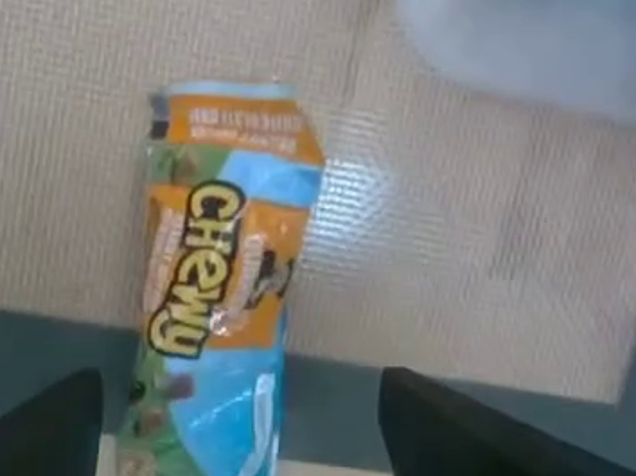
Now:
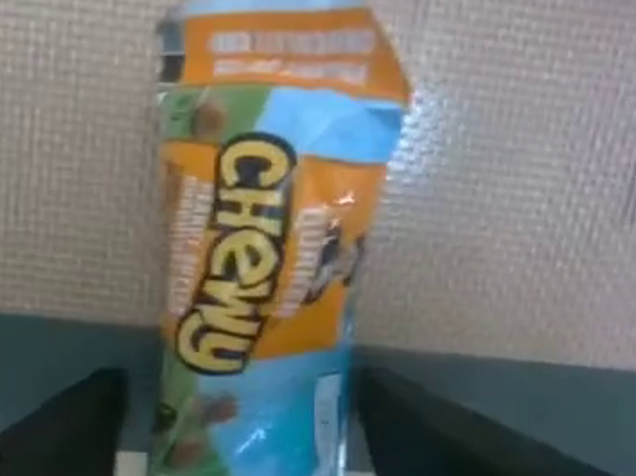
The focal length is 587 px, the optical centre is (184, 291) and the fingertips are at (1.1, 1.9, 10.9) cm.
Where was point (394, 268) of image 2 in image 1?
[317, 294]
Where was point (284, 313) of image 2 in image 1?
[231, 313]
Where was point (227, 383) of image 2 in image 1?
[186, 366]
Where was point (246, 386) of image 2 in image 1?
[201, 370]
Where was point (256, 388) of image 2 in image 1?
[208, 373]
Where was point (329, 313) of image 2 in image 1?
[266, 318]
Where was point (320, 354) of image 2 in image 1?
[258, 350]
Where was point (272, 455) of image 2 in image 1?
[218, 435]
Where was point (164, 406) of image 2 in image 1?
[136, 383]
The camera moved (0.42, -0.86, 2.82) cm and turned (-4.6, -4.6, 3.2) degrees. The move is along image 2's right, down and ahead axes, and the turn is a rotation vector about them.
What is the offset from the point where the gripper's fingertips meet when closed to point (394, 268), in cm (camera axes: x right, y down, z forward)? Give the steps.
Same point in image 1: (317, 294)
Lens distortion: small
With the camera's turn undone = (317, 294) rotated by (4.6, 4.6, -3.2) degrees = (367, 237)
Shift in y = 237 - 268 = -31 px
Pixels from centre = 237 - 291 = -54 px
Depth = (focal length * move down - pixels from centre * move ahead) / shift = (587 * (-0.86) - (-54) * 2.82) / (-31) = (-504.82 - (-152.28)) / (-31) = -352.54 / (-31) = 11.4 cm
Right of the camera = (x - centre x) * depth / focal length = (394 - 184) * 11.4 / 587 = 4.1 cm
Down from the camera = (y - centre y) * depth / focal length = (268 - 291) * 11.4 / 587 = -0.4 cm
Offset = (right, down, depth) - fingertips = (4.1, -0.4, 11.4) - (1.1, 1.9, 10.9) = (3.0, -2.3, 0.5) cm
Would closing now pinch that exact spot? no
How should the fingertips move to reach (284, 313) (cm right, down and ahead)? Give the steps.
Same point in image 1: (231, 313)
Lens distortion: small
With the camera's turn undone = (231, 313) rotated by (4.6, 4.6, -3.2) degrees = (279, 262)
Shift in y = 262 - 313 = -51 px
Pixels from centre = 262 - 291 = -29 px
Depth = (focal length * move down - pixels from centre * move ahead) / shift = (587 * (-0.86) - (-29) * 2.82) / (-51) = (-504.82 - (-81.78)) / (-51) = -423.04 / (-51) = 8.3 cm
Right of the camera = (x - centre x) * depth / focal length = (284 - 184) * 8.3 / 587 = 1.4 cm
Down from the camera = (y - centre y) * depth / focal length = (313 - 291) * 8.3 / 587 = 0.3 cm
Offset = (right, down, depth) - fingertips = (1.4, 0.3, 8.3) - (1.1, 1.9, 10.9) = (0.3, -1.6, -2.6) cm
Would closing now pinch that exact spot? no
